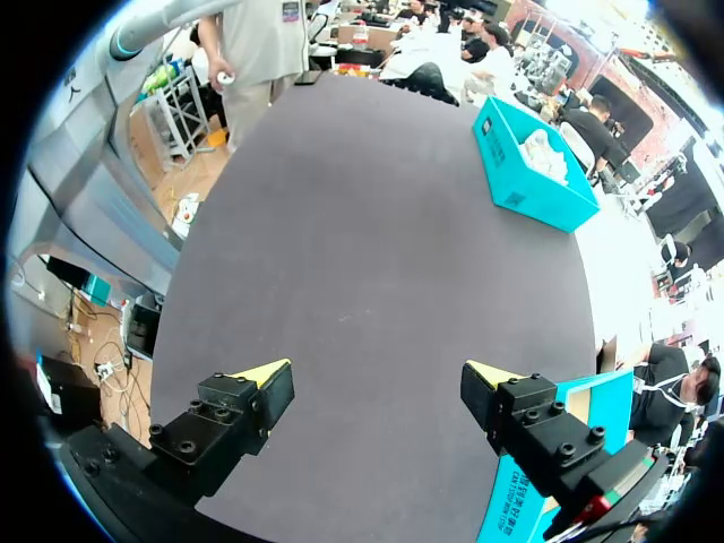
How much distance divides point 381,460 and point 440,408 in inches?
4.88

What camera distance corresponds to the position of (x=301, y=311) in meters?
0.349

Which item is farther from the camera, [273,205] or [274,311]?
[273,205]

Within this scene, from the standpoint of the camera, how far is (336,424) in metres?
0.296

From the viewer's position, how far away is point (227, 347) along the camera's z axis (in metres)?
0.307

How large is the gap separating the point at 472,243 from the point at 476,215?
0.080m

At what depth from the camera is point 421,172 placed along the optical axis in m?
0.497

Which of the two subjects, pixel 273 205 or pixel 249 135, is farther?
pixel 249 135

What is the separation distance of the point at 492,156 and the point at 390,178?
287mm

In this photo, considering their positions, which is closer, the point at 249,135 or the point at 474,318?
the point at 474,318

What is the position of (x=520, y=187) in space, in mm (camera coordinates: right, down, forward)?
(313, -200, 429)

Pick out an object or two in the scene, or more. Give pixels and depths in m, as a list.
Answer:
- shoebox (532,169): 0.375 m

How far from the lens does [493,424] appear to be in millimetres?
72

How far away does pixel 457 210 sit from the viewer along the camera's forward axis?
47.1cm

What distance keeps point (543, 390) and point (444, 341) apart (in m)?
0.314

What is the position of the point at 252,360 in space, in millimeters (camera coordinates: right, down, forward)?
(-190, 124, 309)

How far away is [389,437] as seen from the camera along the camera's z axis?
0.299 m

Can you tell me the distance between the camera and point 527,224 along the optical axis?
1.642 ft
